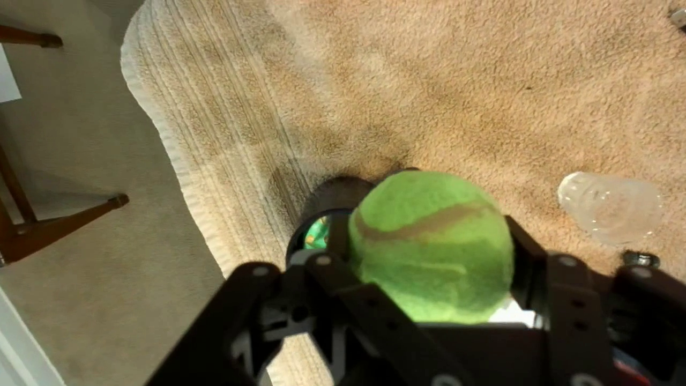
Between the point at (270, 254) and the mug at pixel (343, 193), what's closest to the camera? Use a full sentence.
The point at (270, 254) and the mug at pixel (343, 193) differ in depth, and the closer of them is the mug at pixel (343, 193).
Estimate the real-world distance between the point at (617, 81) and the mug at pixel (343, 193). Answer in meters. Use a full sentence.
A straight line from the point at (617, 81) to the mug at pixel (343, 193) would be 0.239 m long.
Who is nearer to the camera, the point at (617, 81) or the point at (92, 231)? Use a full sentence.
Of the point at (92, 231) and the point at (617, 81), the one nearer the lens is the point at (617, 81).
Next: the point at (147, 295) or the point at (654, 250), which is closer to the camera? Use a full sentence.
From the camera's viewpoint, the closer of the point at (147, 295) and the point at (654, 250) is the point at (654, 250).
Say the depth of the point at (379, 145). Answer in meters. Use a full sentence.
The point at (379, 145) is at a depth of 0.335 m.
